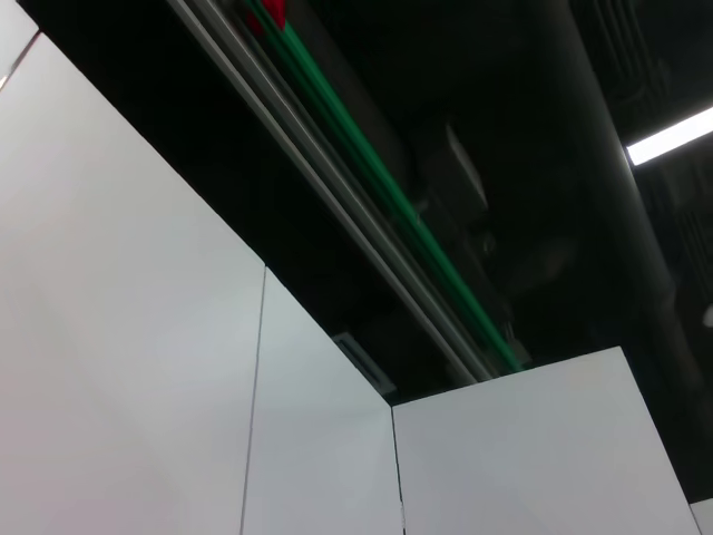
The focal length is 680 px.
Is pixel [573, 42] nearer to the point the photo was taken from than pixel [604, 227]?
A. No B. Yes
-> B
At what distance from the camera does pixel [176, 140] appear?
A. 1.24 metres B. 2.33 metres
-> B
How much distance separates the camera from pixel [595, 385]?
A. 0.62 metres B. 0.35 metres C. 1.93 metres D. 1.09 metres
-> D
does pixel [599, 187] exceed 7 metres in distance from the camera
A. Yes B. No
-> B
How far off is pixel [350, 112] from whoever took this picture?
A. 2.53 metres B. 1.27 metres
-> A
